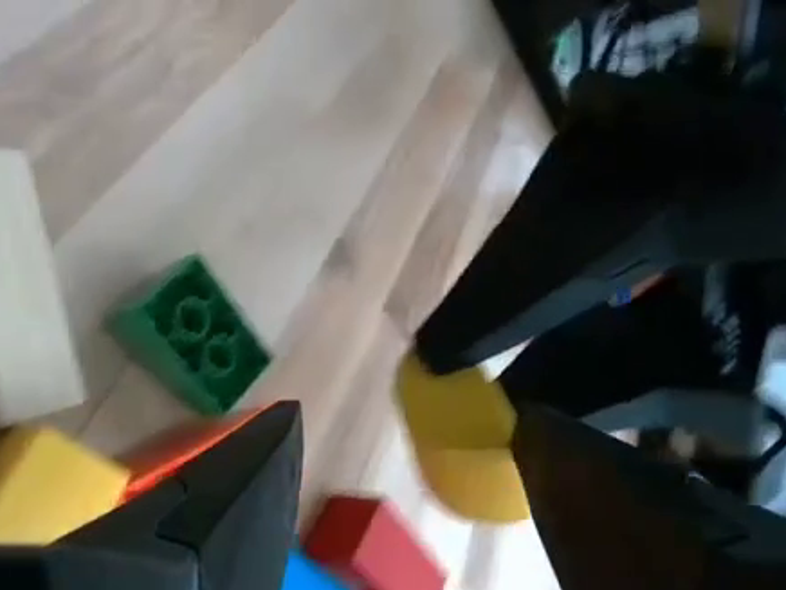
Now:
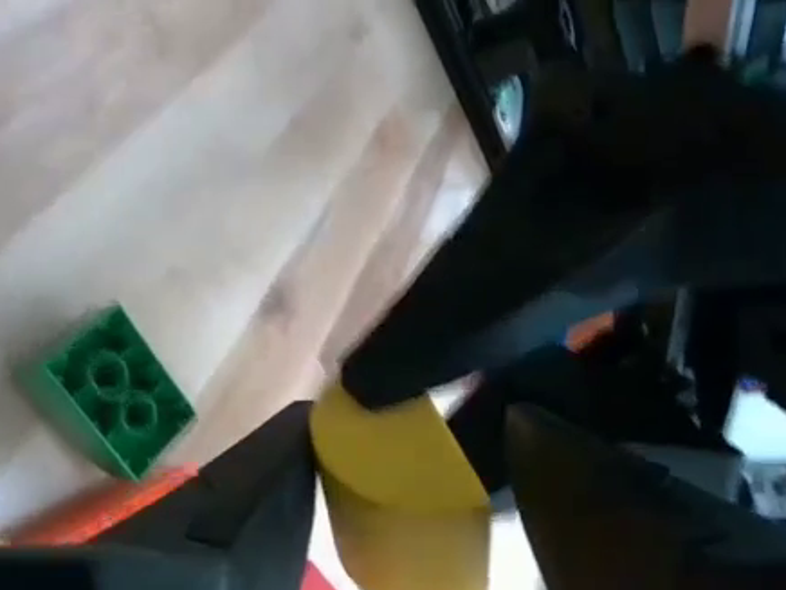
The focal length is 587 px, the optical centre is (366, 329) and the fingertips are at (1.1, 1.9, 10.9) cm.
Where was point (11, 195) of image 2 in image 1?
[101, 154]
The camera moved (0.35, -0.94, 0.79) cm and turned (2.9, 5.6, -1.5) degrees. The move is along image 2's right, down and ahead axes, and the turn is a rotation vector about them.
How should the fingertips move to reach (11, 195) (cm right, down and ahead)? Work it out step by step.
In image 1: (101, 154)
Lens distortion: small
With the camera's turn undone = (101, 154) rotated by (-2.9, -5.6, 1.5) degrees = (38, 170)
Disparity in x = 38 - 11 = 27 px
Pixels from centre = 38 - 366 = -328 px
Depth = (focal length · move right - pixels from centre · move ahead) / disparity = (587 · 0.35 - (-328) · 0.79) / 27 = (205.45 - (-259.12)) / 27 = 464.57 / 27 = 17.2 cm
Right of the camera = (x - centre x) · depth / focal length = (11 - 366) · 17.2 / 587 = -10.4 cm
Down from the camera = (y - centre y) · depth / focal length = (195 - 329) · 17.2 / 587 = -3.9 cm
From the fingertips = (right, down, depth) - fingertips = (-10.4, -3.9, 17.2) - (1.1, 1.9, 10.9) = (-11.5, -5.8, 6.3) cm
If I closed now, would that point be between the fingertips? no
